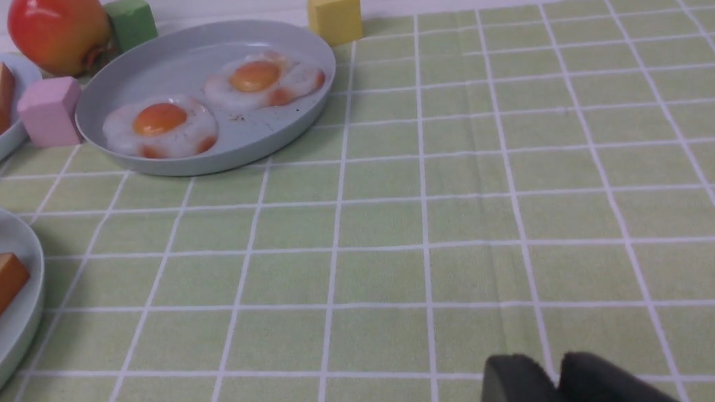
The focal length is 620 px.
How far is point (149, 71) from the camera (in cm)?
49.9
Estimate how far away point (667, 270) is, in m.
0.29
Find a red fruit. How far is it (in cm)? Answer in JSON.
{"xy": [58, 20], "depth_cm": 47.3}
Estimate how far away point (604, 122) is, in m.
0.38
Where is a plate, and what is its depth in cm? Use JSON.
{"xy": [165, 68], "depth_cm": 50.3}
